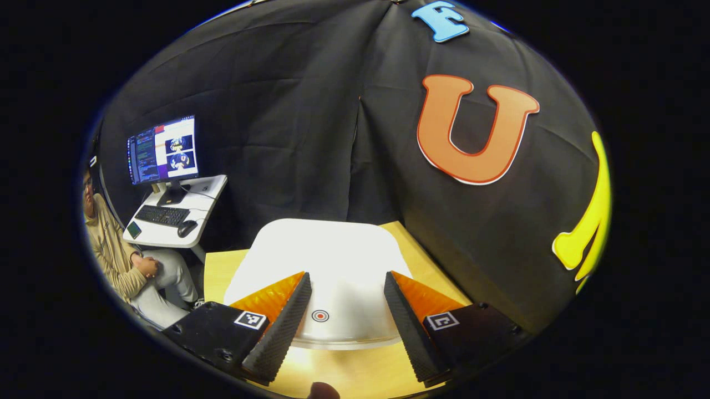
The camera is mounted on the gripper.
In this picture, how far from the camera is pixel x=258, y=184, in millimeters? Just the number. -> 784
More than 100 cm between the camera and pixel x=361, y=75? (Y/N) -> N
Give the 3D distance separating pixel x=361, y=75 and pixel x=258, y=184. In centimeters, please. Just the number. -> 72.4
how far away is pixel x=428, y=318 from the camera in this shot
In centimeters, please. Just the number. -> 6.7
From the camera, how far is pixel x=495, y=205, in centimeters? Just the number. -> 28.0
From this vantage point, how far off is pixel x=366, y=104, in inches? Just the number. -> 21.7
